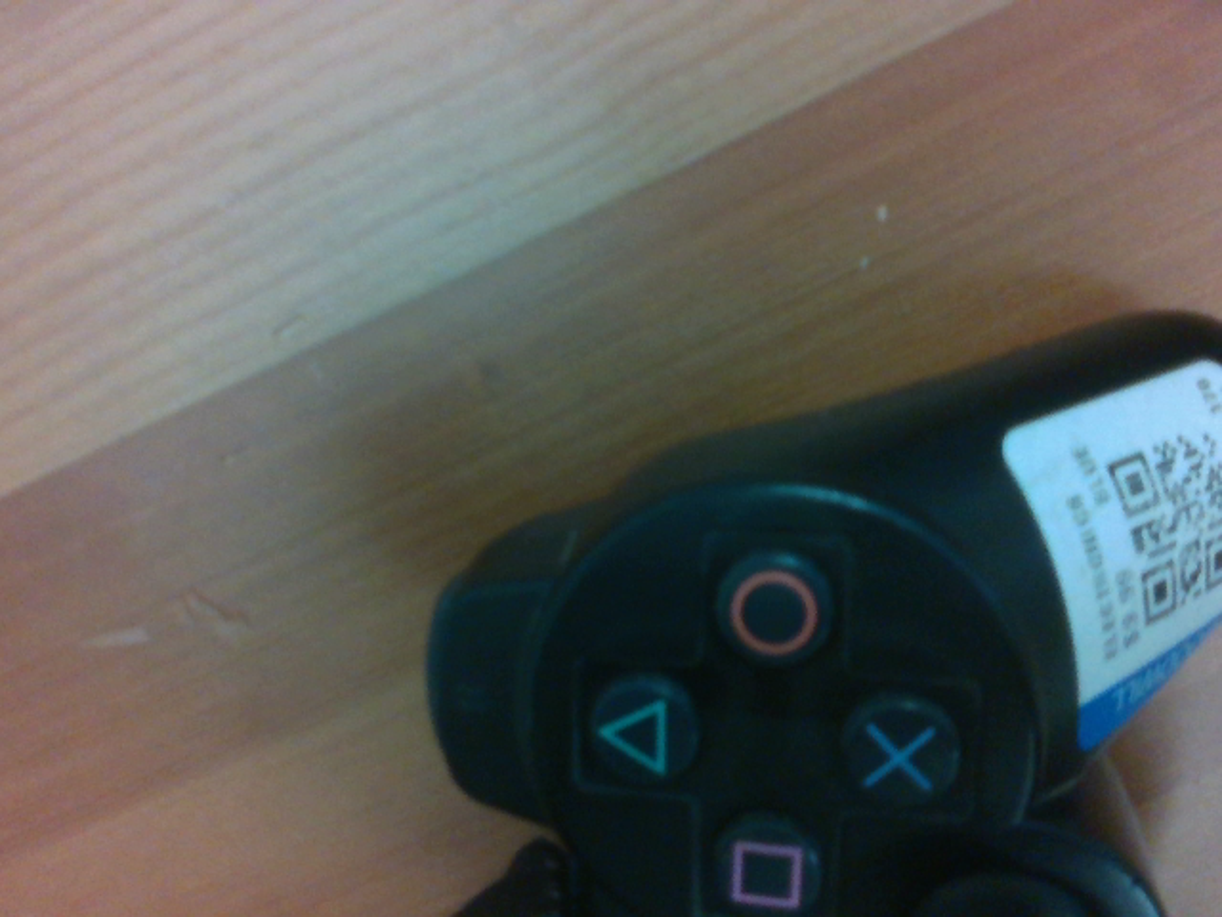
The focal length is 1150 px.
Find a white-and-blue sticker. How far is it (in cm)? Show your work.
Position in the image: (1117, 472)
Opposite edges: (1107, 393), (1179, 665)
Size in the image = sqrt((1179 - 1107)**2 + (665 - 393)**2) = 281 px
Real size ~ 2.7 cm
Depth = focal length * real size / size in the image = 1150 * 2.7 / 281 = 11.0 cm
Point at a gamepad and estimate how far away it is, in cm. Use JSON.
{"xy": [804, 677], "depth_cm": 10.1}
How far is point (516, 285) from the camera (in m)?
0.141
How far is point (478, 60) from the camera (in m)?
0.135
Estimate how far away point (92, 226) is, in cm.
13.7
